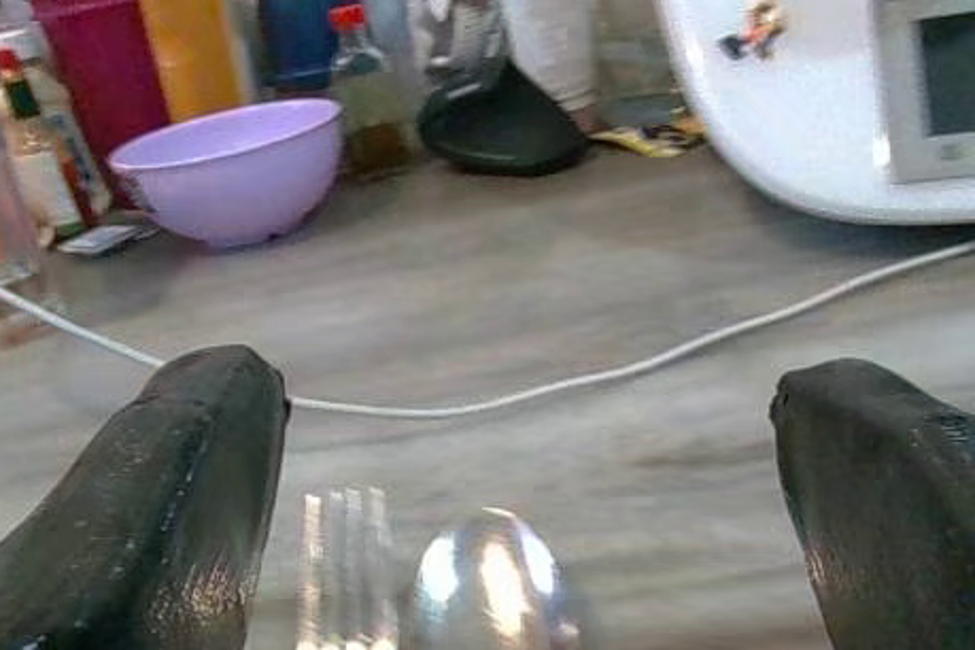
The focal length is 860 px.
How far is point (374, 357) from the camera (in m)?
0.359
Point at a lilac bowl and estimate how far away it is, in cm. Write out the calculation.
Location: (236, 177)
Opposite edges: (137, 201), (338, 154)
Span in pixels = sqrt((338 - 137)^2 + (201 - 154)^2) = 206 px
Actual span ≈ 12.1 cm
Depth = focal length * actual span / span in pixels = 860 * 12.1 / 206 = 50.5 cm
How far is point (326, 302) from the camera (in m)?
0.425
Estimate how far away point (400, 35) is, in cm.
60.5
